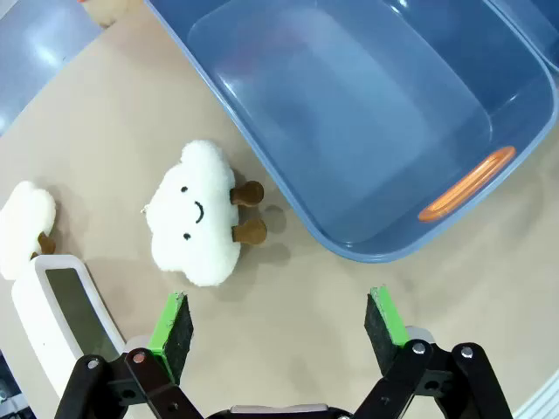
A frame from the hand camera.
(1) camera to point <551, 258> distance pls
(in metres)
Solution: 0.215 metres.
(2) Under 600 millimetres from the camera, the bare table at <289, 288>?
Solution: Yes.
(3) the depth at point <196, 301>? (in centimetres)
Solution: 24.7 centimetres.
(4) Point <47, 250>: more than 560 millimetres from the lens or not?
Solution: No.
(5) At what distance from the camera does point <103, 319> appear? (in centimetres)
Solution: 24.0 centimetres.
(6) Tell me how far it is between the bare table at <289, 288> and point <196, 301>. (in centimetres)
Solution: 7.8 centimetres.
